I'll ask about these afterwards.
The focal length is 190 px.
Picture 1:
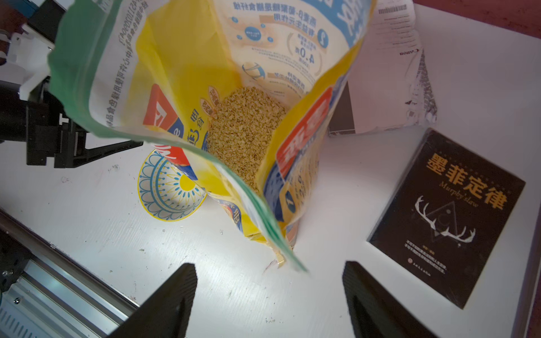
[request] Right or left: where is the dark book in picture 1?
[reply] Right.
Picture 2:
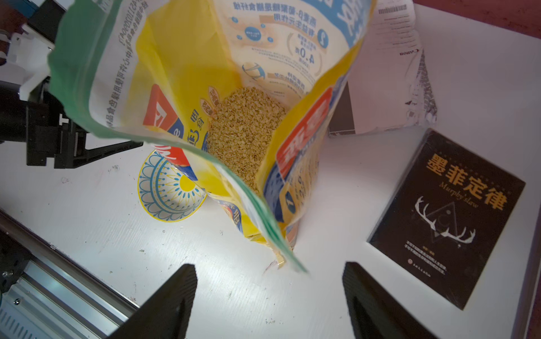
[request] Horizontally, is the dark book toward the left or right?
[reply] Right.
